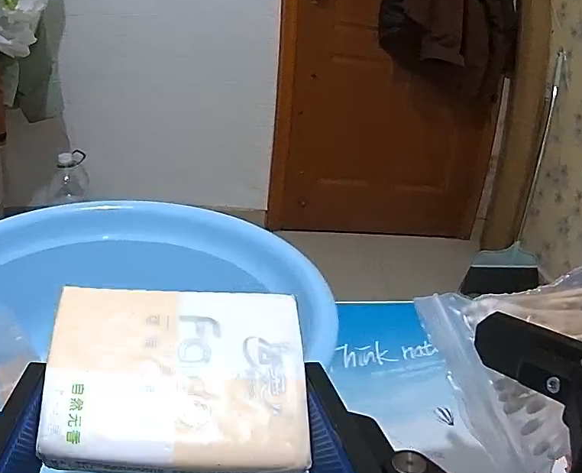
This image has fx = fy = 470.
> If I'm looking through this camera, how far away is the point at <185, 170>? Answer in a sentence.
The camera is separated from the point at <185, 170> by 5 ft.
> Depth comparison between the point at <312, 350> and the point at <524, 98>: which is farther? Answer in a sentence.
Between the point at <312, 350> and the point at <524, 98>, the one lying at greater depth is the point at <524, 98>.
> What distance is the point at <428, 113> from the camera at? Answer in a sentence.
The point at <428, 113> lies at roughly 5 ft from the camera.
